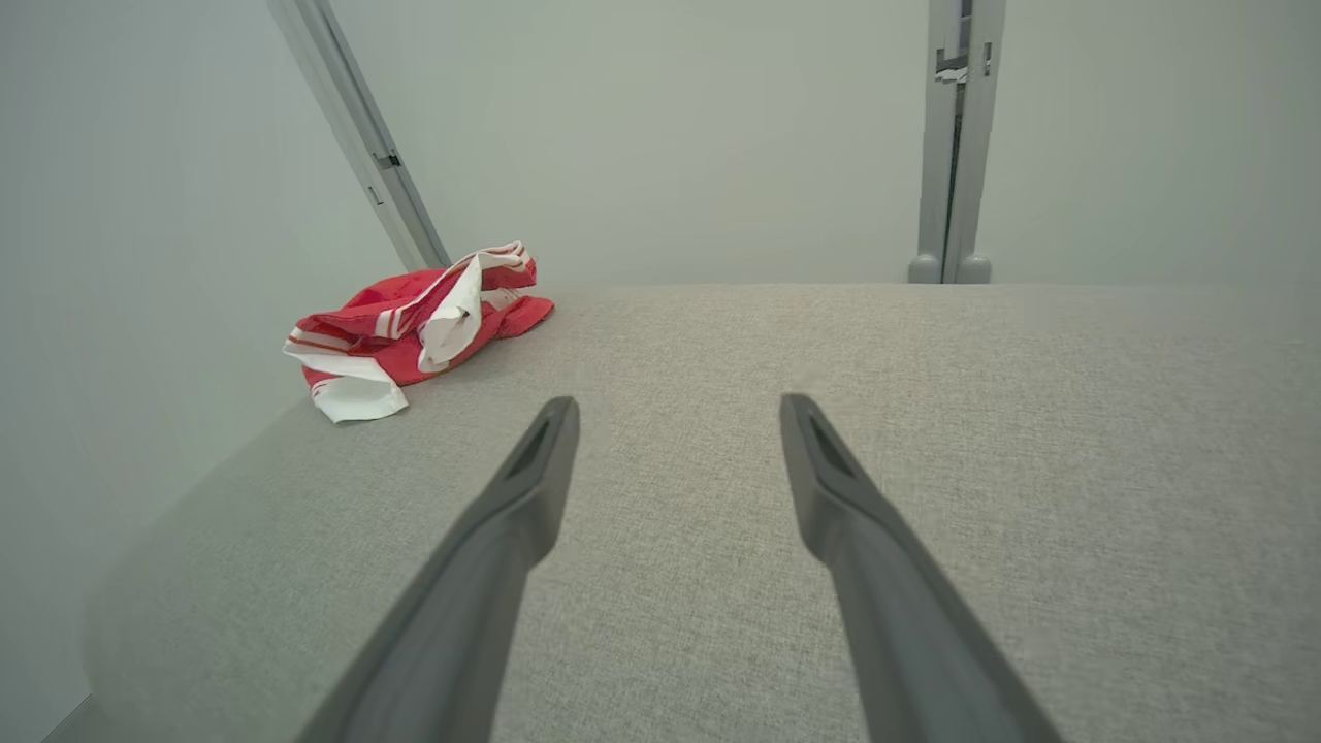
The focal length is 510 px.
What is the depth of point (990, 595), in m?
0.211
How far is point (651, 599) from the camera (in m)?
0.248
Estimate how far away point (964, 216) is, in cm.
69.1
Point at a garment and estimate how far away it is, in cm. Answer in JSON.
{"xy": [387, 333], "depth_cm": 46.1}
